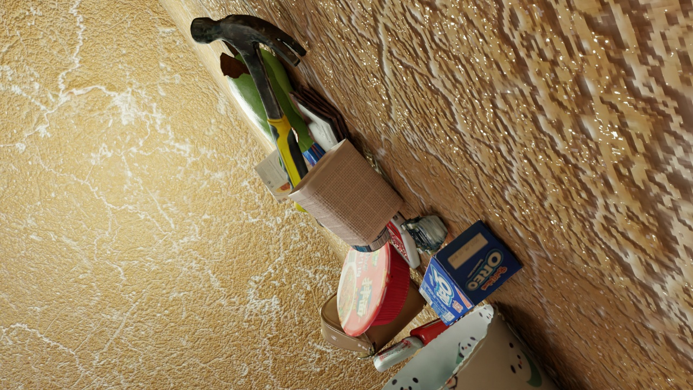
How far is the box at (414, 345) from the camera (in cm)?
83.7
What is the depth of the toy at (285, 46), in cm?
76.6
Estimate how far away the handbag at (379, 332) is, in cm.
97.2
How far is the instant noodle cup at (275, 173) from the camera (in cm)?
108.0
